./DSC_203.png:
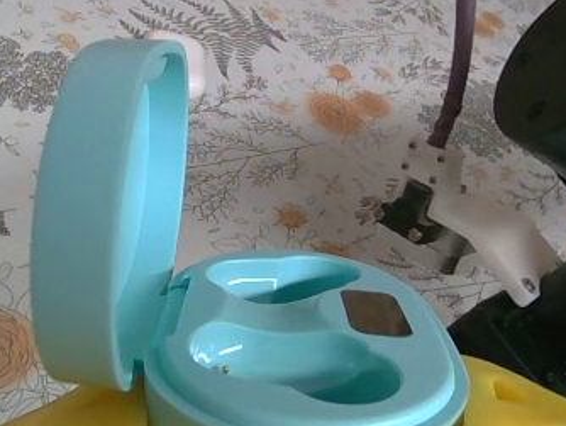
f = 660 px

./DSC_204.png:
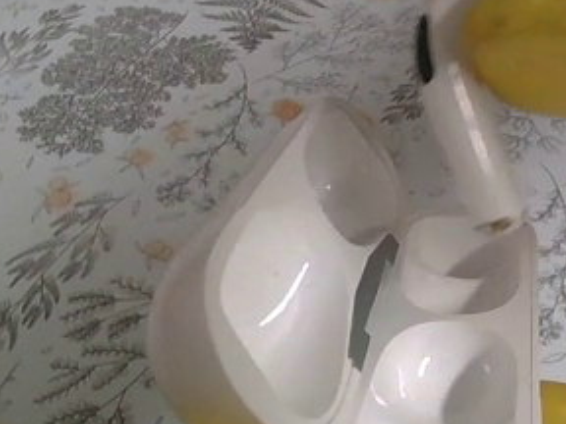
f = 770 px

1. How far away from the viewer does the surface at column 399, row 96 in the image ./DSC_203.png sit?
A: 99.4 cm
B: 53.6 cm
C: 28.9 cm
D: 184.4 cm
B
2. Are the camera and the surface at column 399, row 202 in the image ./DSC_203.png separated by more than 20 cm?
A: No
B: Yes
B
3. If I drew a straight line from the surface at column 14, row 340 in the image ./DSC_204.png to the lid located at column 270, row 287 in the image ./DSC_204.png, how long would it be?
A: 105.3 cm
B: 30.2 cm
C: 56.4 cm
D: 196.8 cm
B
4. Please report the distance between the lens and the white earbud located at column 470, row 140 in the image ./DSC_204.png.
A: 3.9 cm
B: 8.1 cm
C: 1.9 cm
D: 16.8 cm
B
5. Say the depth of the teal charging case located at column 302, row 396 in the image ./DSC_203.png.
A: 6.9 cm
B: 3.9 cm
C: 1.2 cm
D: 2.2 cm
A
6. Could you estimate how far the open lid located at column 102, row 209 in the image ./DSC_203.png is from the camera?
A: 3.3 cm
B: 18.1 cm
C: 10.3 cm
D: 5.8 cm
D
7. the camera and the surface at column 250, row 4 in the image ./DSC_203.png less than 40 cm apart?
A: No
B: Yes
A
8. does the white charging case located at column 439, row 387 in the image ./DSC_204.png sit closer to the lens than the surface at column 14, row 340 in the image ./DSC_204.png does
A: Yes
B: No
A
